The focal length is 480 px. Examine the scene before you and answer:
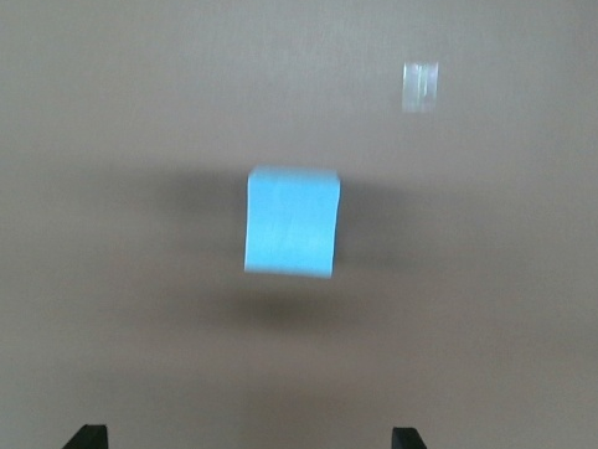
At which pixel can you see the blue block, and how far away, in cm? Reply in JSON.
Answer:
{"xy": [292, 223], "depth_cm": 30.5}

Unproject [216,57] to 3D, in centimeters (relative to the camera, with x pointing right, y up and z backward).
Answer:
(-5.8, 11.6, -34.0)

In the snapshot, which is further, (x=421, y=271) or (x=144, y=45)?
(x=421, y=271)

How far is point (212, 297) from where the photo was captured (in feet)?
1.26

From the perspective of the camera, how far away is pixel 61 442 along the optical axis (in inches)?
16.55

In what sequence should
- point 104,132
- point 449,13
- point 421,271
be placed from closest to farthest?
point 449,13 → point 104,132 → point 421,271

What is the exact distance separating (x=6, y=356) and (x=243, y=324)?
0.21 meters

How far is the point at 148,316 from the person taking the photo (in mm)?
389

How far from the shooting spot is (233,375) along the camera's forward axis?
401 mm

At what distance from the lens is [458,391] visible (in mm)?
401

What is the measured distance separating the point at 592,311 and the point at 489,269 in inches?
3.62

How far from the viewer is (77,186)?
14.29 inches

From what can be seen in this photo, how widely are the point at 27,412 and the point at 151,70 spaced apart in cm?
32.0

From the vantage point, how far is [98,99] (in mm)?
347

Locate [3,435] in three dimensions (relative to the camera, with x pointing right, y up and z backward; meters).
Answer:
(-0.274, -0.195, -0.420)

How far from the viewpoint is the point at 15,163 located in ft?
1.18

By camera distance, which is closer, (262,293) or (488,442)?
(262,293)

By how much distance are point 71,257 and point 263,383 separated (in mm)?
189
